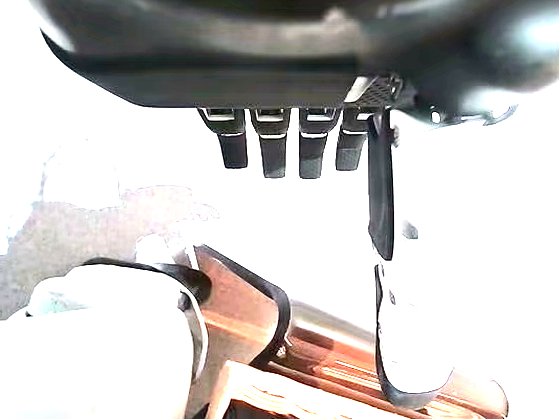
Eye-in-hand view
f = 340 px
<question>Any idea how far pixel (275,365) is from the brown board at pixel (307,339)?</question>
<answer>~1.0 inches</answer>
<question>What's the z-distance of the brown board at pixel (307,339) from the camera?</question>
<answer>~8.6 inches</answer>
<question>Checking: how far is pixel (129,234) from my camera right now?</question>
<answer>~20.1 inches</answer>
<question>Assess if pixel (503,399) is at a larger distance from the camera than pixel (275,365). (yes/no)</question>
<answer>Yes</answer>
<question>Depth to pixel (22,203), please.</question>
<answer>~17.9 inches</answer>
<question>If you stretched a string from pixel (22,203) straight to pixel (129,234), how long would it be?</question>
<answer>~5.2 inches</answer>
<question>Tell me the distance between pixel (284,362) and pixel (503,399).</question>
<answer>~10.3 inches</answer>
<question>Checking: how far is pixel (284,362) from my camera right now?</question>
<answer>~8.6 inches</answer>
